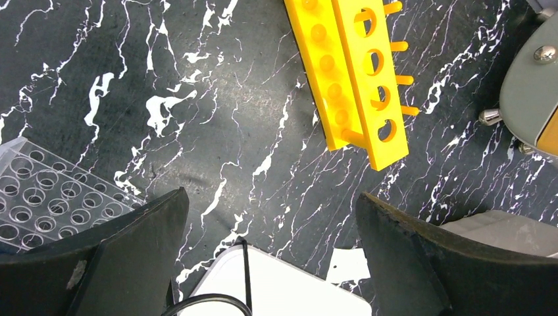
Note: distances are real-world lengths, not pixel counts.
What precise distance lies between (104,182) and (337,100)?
0.257 metres

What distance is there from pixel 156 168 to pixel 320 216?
0.694ft

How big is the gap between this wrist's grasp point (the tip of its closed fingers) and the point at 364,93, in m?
0.141

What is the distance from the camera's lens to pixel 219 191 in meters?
0.320

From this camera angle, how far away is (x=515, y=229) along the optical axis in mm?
405

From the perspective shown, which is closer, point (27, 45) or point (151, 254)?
point (151, 254)

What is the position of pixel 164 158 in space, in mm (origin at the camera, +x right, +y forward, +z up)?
(-112, 289, 3)

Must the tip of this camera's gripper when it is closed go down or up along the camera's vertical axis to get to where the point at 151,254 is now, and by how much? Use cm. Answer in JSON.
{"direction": "down", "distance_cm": 1.8}

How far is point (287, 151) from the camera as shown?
33.4cm

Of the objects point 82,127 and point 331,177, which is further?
point 331,177

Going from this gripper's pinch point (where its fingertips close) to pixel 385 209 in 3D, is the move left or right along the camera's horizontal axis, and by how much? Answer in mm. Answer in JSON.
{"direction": "right", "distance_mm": 47}

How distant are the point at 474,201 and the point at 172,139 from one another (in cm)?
49.4

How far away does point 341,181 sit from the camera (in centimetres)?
37.3

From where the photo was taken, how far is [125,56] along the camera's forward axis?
251mm

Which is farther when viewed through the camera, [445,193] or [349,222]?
[445,193]

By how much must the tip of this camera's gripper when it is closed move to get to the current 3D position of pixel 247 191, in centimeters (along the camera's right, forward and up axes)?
(-2.8, 18.3, -1.8)

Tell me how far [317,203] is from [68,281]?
12.80 inches

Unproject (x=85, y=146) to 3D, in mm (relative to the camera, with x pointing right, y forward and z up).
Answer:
(-175, 262, 13)

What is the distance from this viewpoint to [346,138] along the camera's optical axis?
32.9cm

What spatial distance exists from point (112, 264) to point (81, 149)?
0.747ft

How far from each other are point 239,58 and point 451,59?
0.287 meters

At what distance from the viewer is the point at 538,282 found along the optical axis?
0.048 metres

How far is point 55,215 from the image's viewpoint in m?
0.258

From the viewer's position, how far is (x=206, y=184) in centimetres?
31.3

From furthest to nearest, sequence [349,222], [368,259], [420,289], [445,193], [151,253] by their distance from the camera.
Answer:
[445,193]
[349,222]
[368,259]
[151,253]
[420,289]

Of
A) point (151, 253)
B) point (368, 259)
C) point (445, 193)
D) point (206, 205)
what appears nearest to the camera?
point (151, 253)

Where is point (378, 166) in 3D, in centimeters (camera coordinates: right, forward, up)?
(9.8, 26.8, -0.6)
